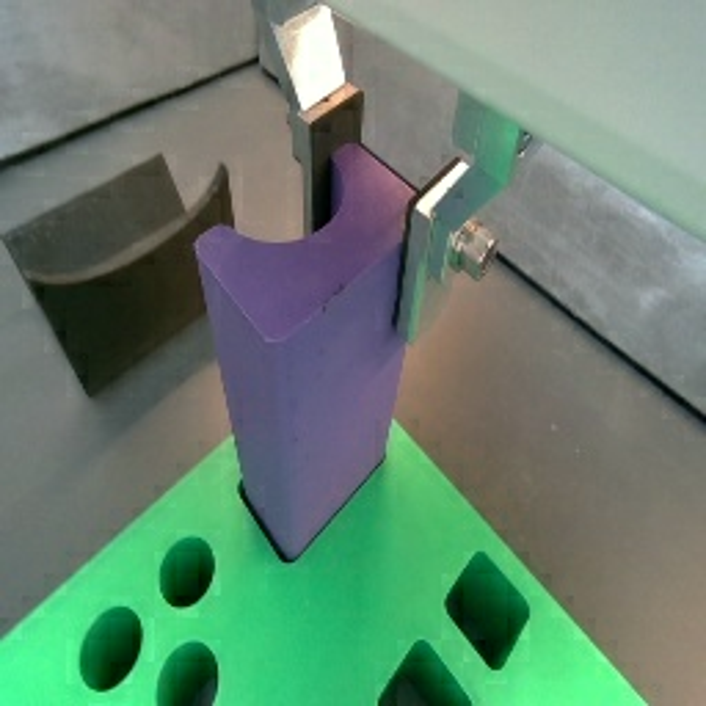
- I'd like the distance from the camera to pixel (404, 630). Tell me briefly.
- Maybe 6.5 in.
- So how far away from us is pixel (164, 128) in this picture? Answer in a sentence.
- Its depth is about 16.9 in.
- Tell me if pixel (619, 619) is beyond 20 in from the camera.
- No.
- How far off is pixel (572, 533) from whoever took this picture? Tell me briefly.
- Around 9.5 in.
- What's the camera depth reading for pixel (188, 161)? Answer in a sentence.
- The depth is 15.9 in.
